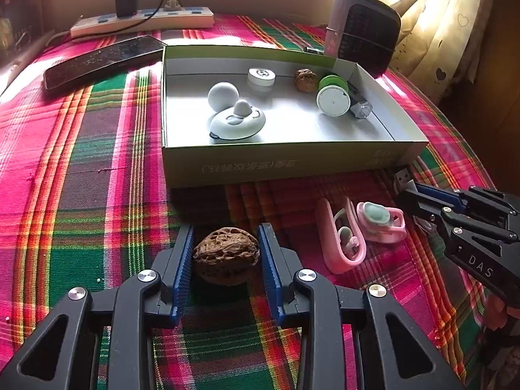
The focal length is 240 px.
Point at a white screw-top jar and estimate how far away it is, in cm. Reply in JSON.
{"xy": [261, 76], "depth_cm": 21.3}
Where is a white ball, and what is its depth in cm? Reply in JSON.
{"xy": [223, 96], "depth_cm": 18.4}
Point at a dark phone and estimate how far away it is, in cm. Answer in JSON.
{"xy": [102, 60], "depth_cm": 23.2}
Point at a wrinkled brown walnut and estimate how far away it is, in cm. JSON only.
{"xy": [226, 256], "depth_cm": 9.7}
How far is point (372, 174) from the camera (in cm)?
17.7
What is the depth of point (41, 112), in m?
0.182
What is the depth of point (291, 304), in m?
0.068
